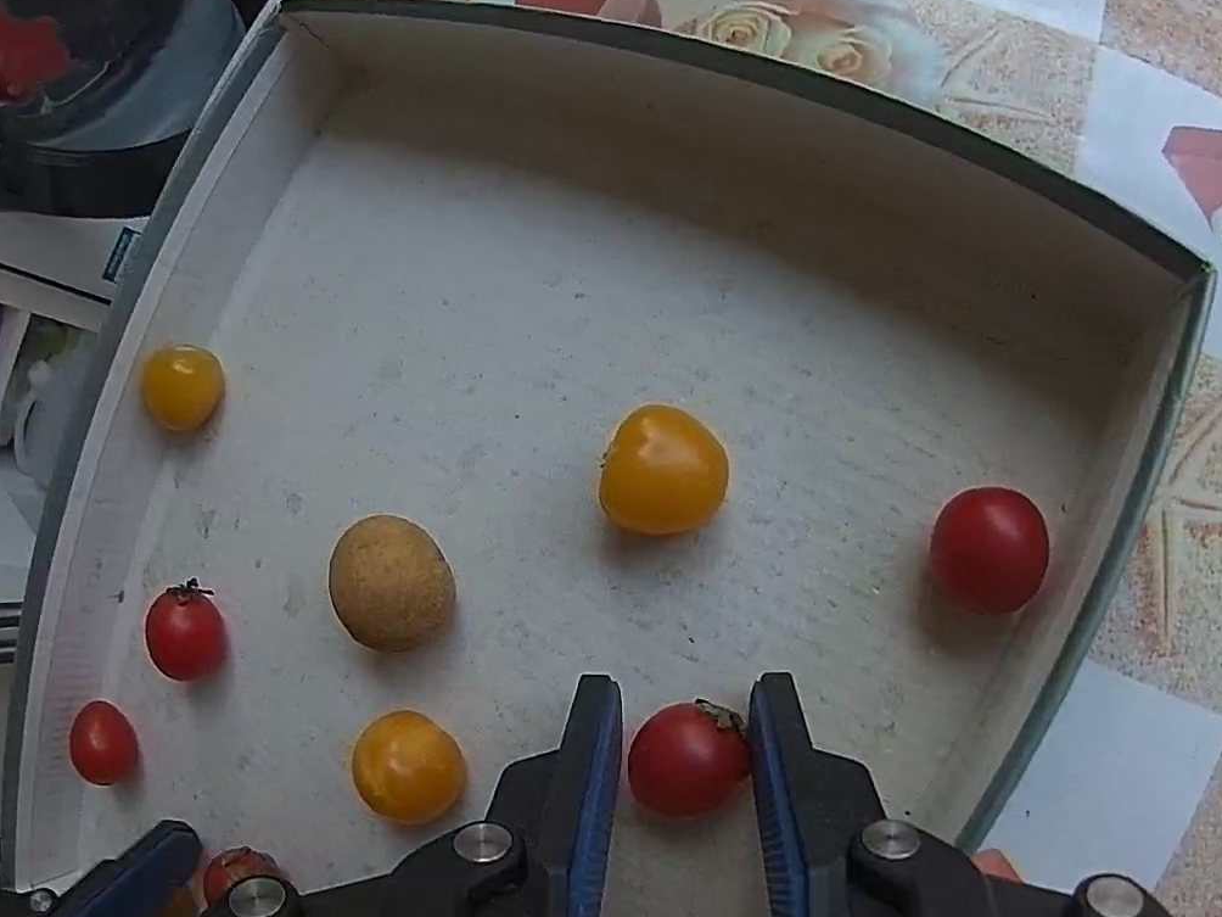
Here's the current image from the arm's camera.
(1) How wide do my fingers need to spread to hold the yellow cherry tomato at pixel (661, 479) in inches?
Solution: 0.8 inches
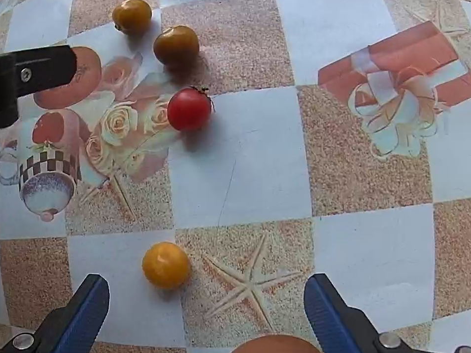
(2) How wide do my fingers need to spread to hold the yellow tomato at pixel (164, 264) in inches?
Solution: 0.8 inches
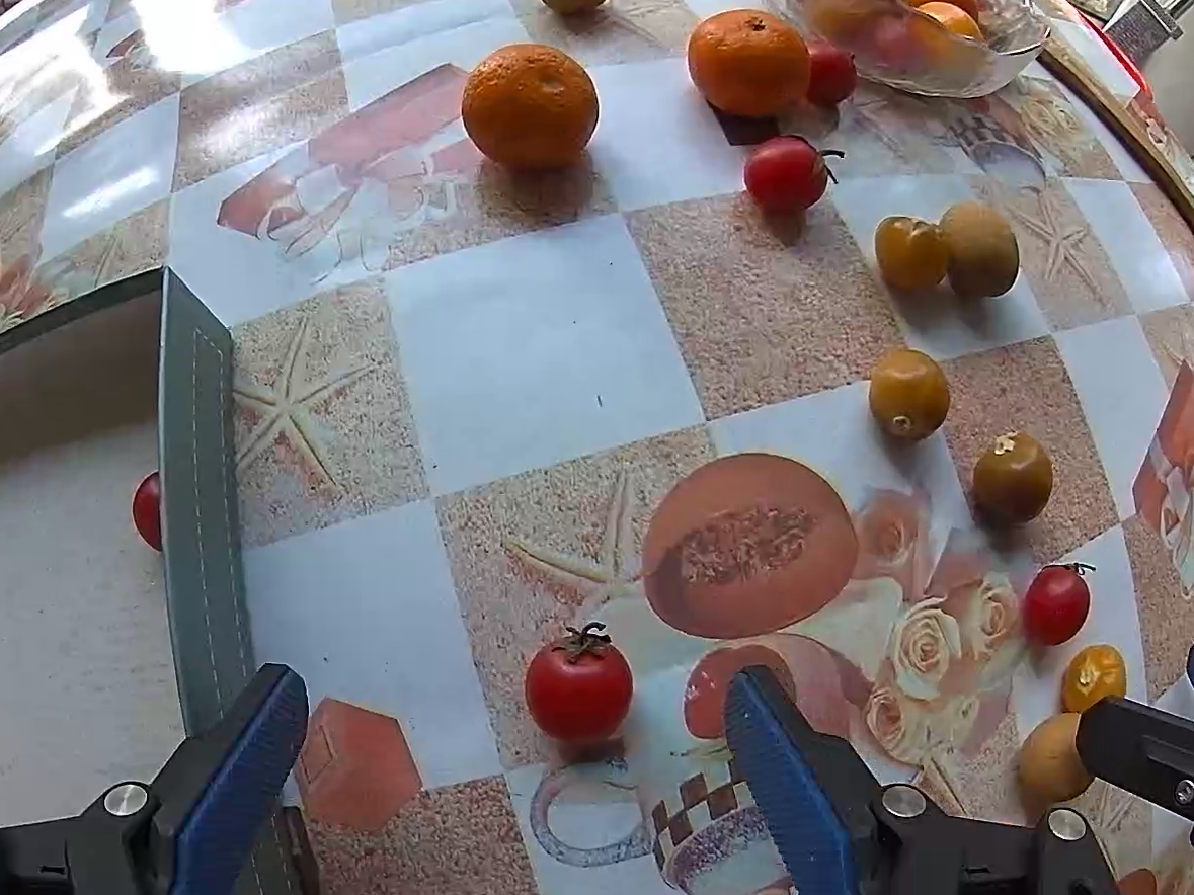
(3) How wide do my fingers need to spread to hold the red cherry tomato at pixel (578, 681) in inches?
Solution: 0.8 inches
